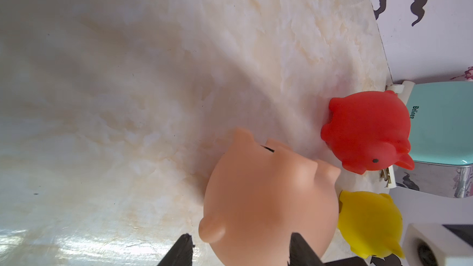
From the fingertips, the distance to the red piggy bank comes to 23.8 cm.
